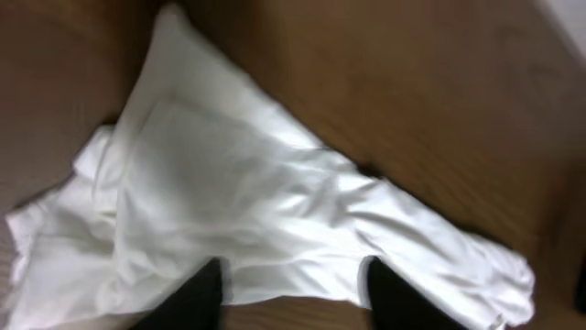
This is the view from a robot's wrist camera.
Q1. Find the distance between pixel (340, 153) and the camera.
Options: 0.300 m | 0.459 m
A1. 0.300 m

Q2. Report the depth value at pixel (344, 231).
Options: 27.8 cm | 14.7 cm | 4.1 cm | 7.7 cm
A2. 27.8 cm

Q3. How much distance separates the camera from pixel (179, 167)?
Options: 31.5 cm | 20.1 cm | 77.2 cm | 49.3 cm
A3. 20.1 cm

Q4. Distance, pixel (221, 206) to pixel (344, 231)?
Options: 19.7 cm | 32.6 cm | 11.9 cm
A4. 11.9 cm

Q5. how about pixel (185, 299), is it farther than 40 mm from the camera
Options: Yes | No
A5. Yes

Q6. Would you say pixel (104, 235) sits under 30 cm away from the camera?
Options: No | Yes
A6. Yes

